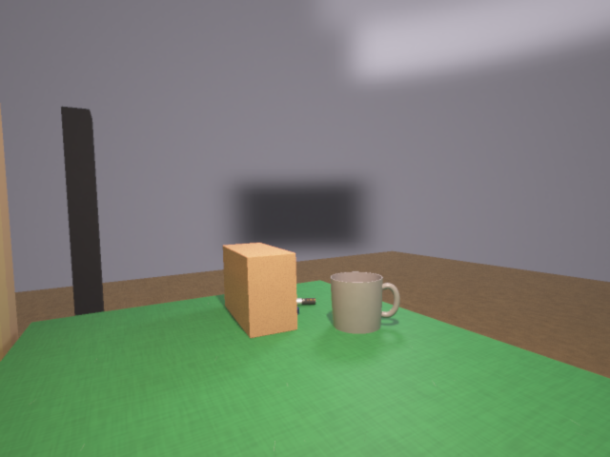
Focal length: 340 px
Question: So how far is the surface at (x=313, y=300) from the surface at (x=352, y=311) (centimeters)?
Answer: 17.5 cm.

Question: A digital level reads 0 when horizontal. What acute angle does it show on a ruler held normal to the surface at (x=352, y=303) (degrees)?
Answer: 2 degrees.

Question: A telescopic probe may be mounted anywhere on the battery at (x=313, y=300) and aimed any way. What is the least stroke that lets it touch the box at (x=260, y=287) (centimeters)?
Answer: 4.3 cm.

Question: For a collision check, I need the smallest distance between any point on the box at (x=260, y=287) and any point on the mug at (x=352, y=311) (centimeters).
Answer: 6.0 cm.

